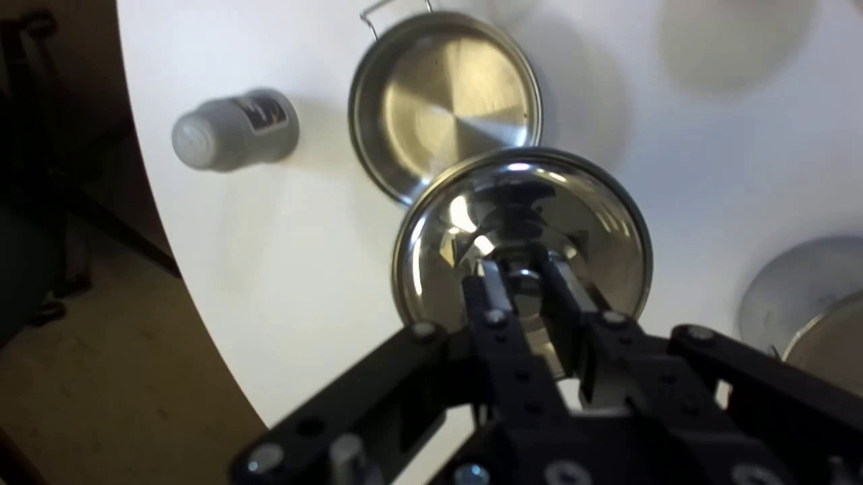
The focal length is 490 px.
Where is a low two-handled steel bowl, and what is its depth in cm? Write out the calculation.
Pixel: (445, 101)
Edges: (349, 124), (516, 45)
Size in the image = √((516 - 349)² + (124 - 45)²) = 185 px
True size ≈ 9.4 cm
Distance = focal length · true size / size in the image = 490 · 9.4 / 185 = 24.9 cm
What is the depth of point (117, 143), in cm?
118.5
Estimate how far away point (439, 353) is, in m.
0.116
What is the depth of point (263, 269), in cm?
35.2
